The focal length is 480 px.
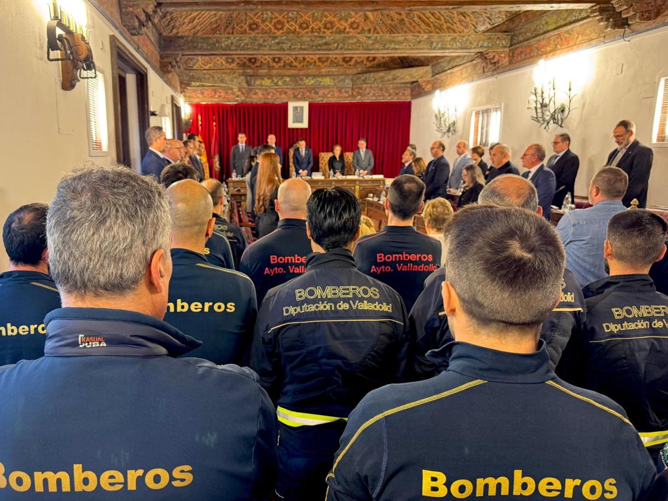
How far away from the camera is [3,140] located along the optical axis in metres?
2.39

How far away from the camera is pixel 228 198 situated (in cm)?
727

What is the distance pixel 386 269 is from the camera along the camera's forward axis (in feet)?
8.03

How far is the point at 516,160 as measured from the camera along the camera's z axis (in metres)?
7.83

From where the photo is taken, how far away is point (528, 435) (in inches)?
28.7

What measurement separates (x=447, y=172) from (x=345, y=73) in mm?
6700

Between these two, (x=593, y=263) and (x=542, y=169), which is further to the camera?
(x=542, y=169)

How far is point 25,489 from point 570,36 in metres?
7.52

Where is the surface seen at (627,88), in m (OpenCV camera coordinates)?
(3.29, -1.82, 5.47)

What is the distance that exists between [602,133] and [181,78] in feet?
29.7

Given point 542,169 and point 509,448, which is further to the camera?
point 542,169

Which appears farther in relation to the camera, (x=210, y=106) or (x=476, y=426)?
(x=210, y=106)

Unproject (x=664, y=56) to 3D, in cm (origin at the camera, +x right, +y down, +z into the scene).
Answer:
(334, -196, 492)

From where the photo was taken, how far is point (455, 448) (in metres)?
0.73

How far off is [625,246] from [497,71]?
7568 mm

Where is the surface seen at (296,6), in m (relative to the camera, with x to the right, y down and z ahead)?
(-0.45, -2.92, 5.75)

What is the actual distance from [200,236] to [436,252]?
1251mm

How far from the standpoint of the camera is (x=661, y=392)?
61.6 inches

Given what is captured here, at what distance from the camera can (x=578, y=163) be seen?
577 cm

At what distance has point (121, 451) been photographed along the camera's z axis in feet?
2.21

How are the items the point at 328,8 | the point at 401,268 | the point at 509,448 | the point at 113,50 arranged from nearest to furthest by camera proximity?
1. the point at 509,448
2. the point at 401,268
3. the point at 113,50
4. the point at 328,8

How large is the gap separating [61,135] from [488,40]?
22.5 feet

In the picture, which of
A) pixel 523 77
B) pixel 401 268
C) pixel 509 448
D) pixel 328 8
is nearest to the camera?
pixel 509 448
